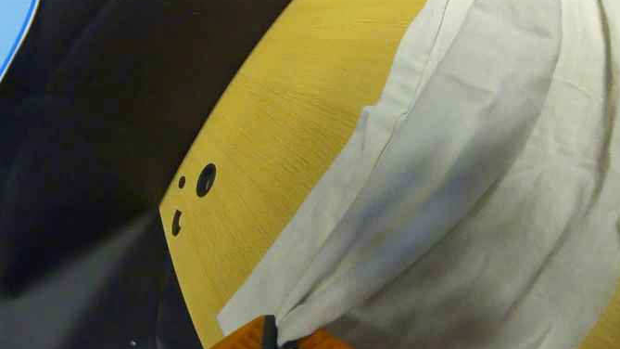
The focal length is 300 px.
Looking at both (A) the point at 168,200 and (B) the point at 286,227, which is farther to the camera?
(A) the point at 168,200

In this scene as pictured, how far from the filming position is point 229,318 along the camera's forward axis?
263 millimetres

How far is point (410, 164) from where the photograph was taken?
16.9 centimetres

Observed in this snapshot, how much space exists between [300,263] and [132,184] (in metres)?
0.44

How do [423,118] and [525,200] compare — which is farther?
[423,118]

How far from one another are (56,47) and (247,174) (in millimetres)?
347

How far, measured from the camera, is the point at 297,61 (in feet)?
1.29

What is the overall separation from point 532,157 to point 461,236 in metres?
0.07

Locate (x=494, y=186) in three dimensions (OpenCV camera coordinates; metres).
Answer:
(0.104, 0.006, 0.144)

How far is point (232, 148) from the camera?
427 millimetres

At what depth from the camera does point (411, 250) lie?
14.6 centimetres

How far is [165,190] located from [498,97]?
607 mm

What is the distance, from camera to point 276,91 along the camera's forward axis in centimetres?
40.2

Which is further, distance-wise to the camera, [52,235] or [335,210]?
[52,235]

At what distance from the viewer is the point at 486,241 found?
13.6 centimetres

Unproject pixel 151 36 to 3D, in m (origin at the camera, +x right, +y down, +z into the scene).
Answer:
(-0.234, -0.243, 0.361)

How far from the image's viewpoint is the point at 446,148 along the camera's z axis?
0.16 m

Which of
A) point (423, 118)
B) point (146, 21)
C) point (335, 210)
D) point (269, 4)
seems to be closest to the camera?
point (423, 118)

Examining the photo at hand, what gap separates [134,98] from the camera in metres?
0.41

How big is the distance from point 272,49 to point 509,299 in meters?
0.50

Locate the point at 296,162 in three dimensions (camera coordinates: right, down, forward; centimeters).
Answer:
(-1.4, -1.4, 31.1)

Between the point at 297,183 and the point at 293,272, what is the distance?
0.10 meters

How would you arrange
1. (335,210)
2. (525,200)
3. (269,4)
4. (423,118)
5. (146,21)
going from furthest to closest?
(269,4) → (146,21) → (335,210) → (423,118) → (525,200)
